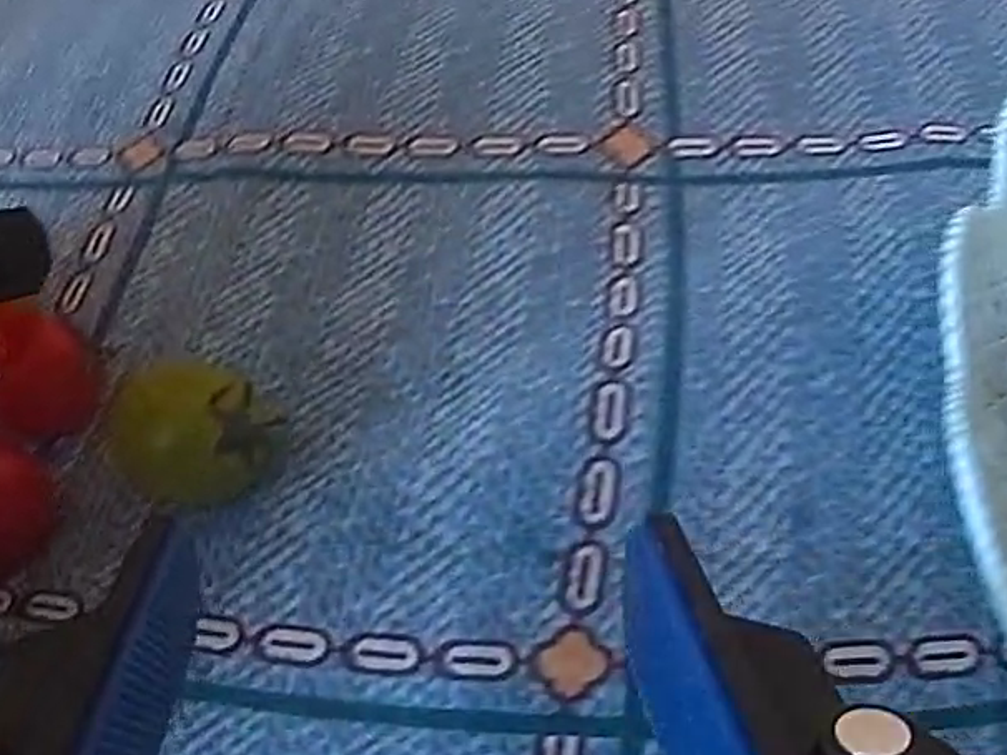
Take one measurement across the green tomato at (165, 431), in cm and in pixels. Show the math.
True size ≈ 3.3 cm
Edge pixels: (103, 423), (278, 446)
Apparent size = √((278 - 103)² + (446 - 423)²) = 177 px
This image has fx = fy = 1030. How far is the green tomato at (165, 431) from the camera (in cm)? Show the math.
Depth = focal length × true size / apparent size = 1030 × 3.3 / 177 = 19.2 cm
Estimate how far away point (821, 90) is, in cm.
24.4
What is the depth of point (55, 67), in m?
0.303
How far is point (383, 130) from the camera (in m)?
0.258
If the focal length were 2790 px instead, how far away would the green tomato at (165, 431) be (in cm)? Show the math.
Depth = focal length × true size / apparent size = 2790 × 3.3 / 177 = 52.0 cm
